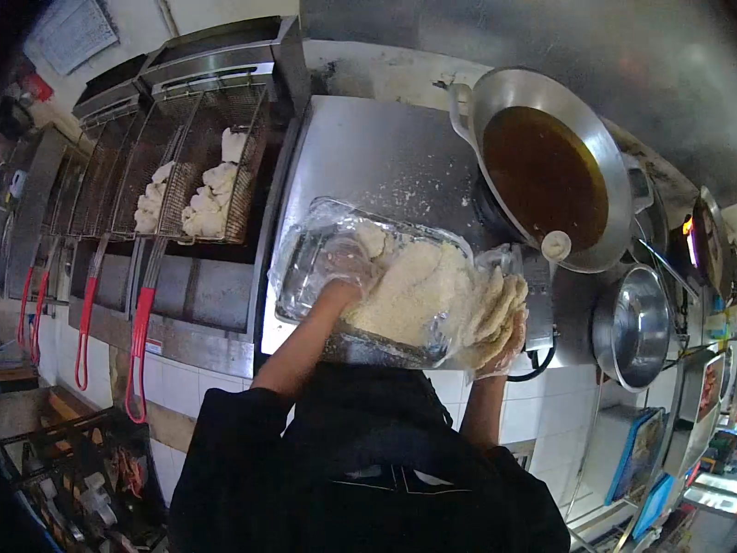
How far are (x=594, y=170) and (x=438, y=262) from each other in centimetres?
45.0

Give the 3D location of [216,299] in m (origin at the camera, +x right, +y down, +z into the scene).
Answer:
(-0.372, 0.055, 0.624)

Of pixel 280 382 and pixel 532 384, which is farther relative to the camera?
pixel 532 384

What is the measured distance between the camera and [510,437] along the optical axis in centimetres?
131.2

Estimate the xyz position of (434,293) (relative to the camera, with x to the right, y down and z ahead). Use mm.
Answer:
(139, 37, 591)

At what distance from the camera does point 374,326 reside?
0.570 metres

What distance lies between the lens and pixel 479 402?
1.437ft

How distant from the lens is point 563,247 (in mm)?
361

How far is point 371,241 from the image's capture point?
581 mm

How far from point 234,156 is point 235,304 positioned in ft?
1.129

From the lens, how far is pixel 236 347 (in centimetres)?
54.9

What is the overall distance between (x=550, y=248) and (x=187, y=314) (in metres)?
0.776

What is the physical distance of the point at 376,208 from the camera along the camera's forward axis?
0.629 meters

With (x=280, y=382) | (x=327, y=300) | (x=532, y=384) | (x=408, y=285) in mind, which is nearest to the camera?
(x=280, y=382)

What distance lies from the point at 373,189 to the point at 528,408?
1.506m

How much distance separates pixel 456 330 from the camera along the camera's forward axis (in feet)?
1.430

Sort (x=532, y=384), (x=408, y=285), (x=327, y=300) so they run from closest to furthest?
(x=327, y=300), (x=408, y=285), (x=532, y=384)

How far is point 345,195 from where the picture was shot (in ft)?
2.109

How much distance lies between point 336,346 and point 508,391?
4.084 ft

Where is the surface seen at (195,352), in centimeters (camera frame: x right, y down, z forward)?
(-39.2, 16.9, 53.7)

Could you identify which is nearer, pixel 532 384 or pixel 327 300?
pixel 327 300

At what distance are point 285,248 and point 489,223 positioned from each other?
1.563 feet

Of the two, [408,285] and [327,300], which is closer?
[327,300]
